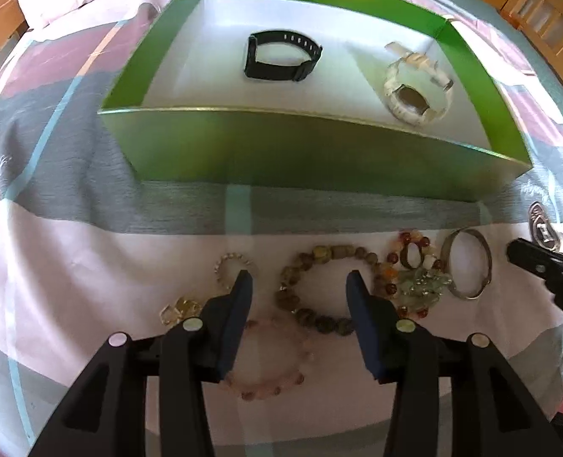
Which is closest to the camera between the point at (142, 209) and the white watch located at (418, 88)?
The point at (142, 209) is nearer.

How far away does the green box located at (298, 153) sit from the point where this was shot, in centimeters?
The depth is 12.8 cm.

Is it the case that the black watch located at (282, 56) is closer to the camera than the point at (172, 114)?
nope

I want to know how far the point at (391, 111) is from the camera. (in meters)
It's about 0.201 m away.

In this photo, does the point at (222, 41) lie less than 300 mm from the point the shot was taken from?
yep

